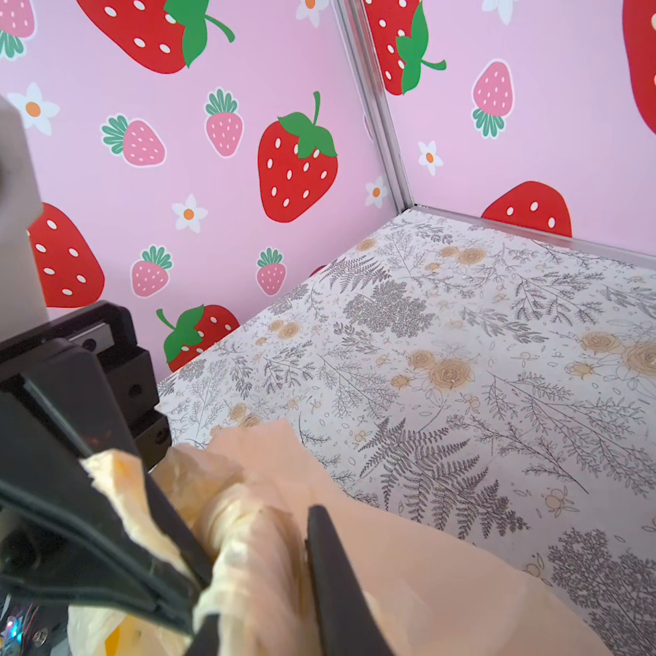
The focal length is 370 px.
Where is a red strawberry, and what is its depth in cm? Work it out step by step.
Location: (296, 148)
Endpoints: (257, 164), (335, 151)
Size in the image = sqrt((335 - 257)**2 + (164 - 151)**2) = 79 px
Physical size ~ 16.0 cm
Depth = focal length * physical size / size in the image = 370 * 16.0 / 79 = 74.9 cm
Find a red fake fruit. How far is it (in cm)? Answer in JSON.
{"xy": [532, 206], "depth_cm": 54.5}
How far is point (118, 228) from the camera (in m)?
0.645
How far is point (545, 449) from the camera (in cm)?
31.8
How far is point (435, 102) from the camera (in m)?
0.603
